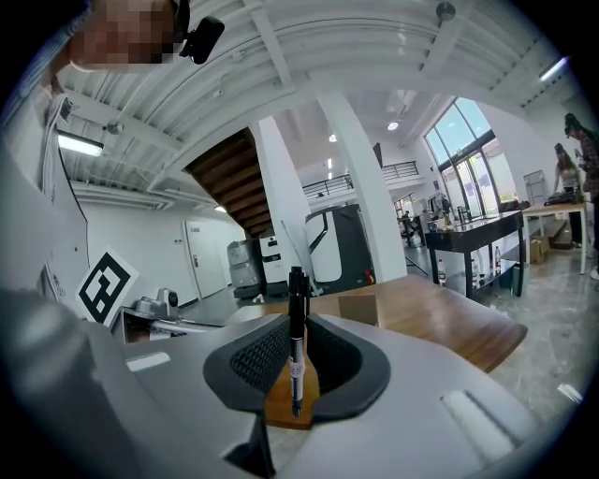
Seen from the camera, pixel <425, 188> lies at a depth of 15.5 feet.
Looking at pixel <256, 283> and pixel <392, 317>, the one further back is pixel <256, 283>.
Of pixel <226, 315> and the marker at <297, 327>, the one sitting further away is pixel <226, 315>.
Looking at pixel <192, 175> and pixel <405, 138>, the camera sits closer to pixel <192, 175>.
